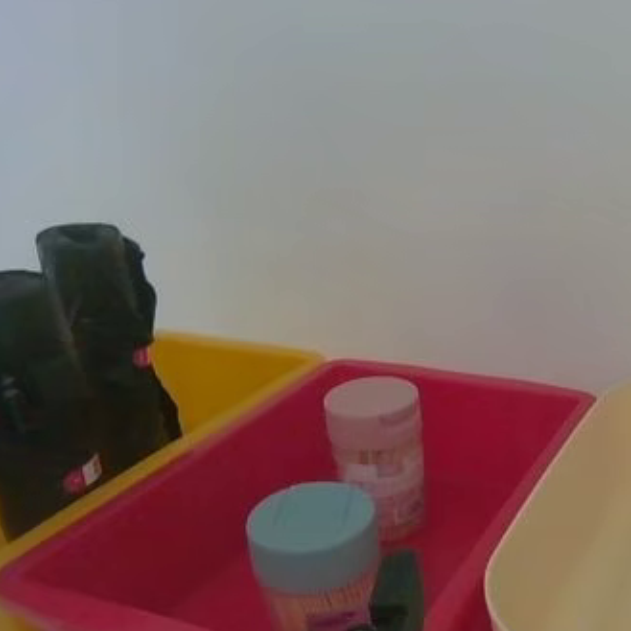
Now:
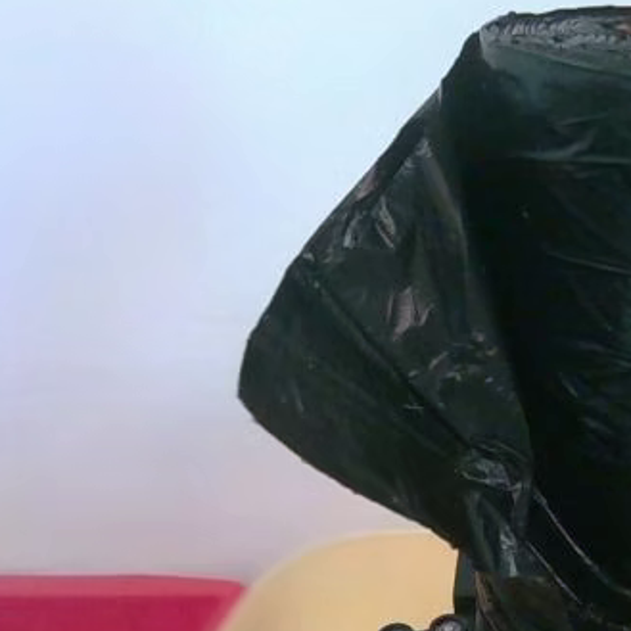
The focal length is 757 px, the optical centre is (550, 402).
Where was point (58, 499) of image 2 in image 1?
[440, 331]
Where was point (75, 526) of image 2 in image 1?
[448, 353]
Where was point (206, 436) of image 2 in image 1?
[558, 291]
